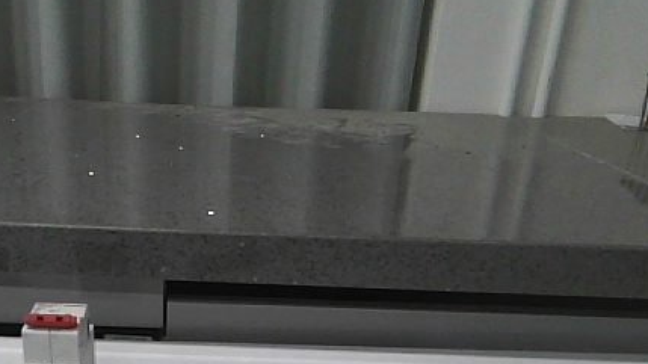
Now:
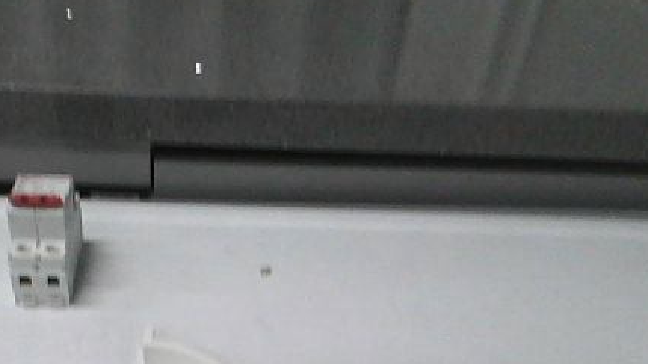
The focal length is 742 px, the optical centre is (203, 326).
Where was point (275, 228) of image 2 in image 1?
[287, 363]
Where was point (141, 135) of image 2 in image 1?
[155, 271]
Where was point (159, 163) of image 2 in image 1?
[171, 305]
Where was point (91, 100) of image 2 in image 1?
[108, 238]
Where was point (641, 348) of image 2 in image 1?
out of view
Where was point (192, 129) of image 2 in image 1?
[205, 265]
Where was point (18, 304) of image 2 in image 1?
out of view
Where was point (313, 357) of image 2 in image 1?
out of view
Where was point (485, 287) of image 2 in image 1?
out of view
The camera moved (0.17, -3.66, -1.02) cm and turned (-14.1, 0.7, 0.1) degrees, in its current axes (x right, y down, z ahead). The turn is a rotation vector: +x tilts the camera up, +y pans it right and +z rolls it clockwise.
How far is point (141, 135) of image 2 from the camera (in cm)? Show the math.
Match in image 1: (155, 271)
Lens distortion: small
Corrected for the turn = (155, 271) rotated by (14.1, -0.7, -0.1) degrees = (143, 80)
Disparity in y = 80 − 135 = -55 px
Pixels from centre = 80 − 326 = -246 px
Depth = (focal length × move down − pixels from centre × move ahead) / disparity = (742 × (-3.66) − (-246) × (-1.02)) / (-55) = (-2715.72 − 250.92) / (-55) = -2966.64 / (-55) = 53.9 cm
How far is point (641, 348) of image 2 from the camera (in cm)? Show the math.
Match in image 1: out of view, so can't triangulate
Depth ≈ 47.1 cm
